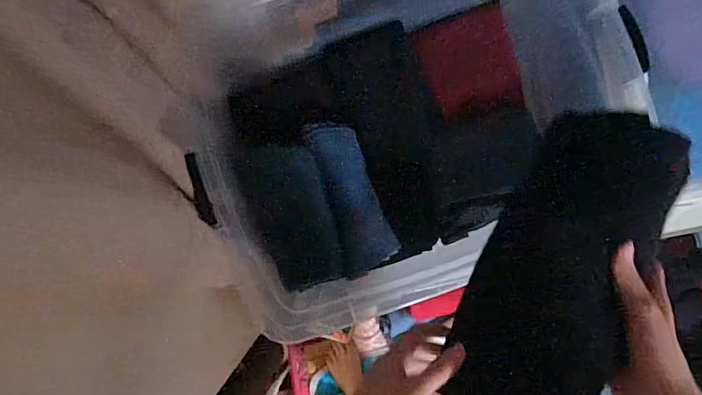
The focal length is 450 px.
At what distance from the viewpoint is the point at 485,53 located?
2.968ft

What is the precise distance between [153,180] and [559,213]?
463 millimetres

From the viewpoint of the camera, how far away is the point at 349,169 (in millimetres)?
870

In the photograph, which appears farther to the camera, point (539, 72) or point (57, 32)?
point (539, 72)

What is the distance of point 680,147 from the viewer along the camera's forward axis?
1.245 ft

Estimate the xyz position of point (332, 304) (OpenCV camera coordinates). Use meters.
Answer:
(-0.034, 0.199, 0.836)

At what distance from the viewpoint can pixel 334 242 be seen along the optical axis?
860mm

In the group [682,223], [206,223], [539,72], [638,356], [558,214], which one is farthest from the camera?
[682,223]

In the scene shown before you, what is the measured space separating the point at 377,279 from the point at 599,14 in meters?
0.59

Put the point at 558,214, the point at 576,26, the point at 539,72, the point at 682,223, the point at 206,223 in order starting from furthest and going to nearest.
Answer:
the point at 682,223 > the point at 539,72 > the point at 576,26 > the point at 206,223 > the point at 558,214

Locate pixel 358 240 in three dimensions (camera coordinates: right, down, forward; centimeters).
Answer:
(1.4, 8.3, 87.2)

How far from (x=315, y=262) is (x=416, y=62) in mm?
458

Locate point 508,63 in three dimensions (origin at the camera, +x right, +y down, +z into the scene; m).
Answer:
(0.314, -0.267, 0.893)

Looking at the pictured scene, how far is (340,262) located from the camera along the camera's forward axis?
2.825ft

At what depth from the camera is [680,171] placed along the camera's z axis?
0.38 meters

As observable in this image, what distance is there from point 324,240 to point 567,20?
0.58 meters

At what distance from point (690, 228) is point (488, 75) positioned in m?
0.71

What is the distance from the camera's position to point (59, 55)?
1.261 ft

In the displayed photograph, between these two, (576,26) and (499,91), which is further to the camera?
(499,91)

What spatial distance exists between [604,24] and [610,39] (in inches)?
1.06

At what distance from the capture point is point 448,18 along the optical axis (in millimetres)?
896

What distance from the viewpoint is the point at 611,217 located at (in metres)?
0.43
